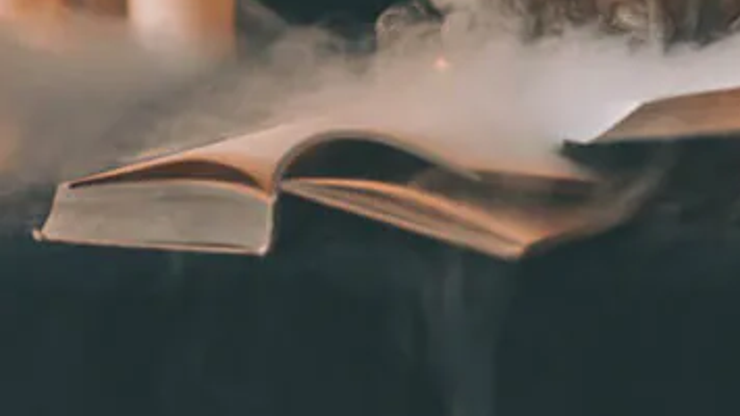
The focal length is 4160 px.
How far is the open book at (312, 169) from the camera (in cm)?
210.8
